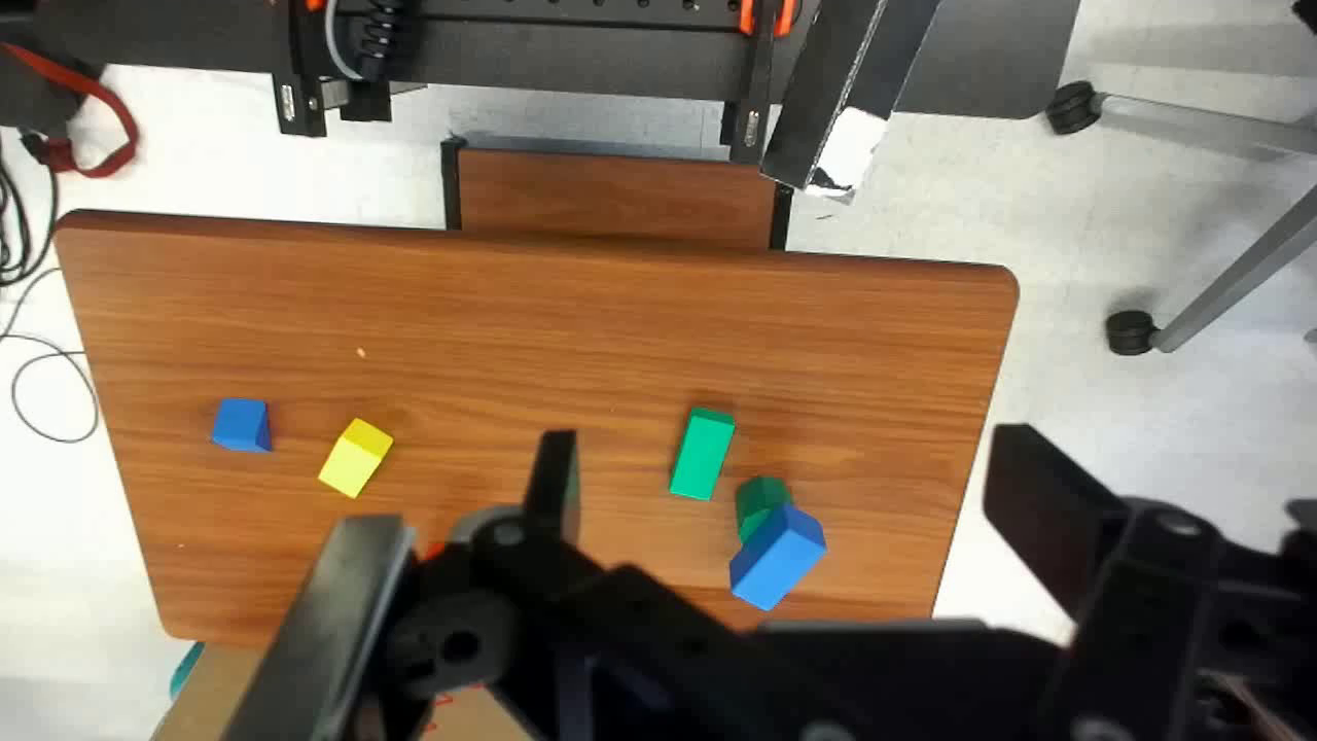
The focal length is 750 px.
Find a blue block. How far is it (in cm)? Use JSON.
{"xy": [784, 549], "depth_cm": 45.7}
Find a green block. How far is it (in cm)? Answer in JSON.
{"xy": [711, 425], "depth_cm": 48.6}
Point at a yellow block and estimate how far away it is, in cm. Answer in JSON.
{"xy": [363, 444], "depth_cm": 49.7}
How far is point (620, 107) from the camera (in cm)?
110.4
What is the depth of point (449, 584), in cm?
11.1
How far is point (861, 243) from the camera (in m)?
1.175
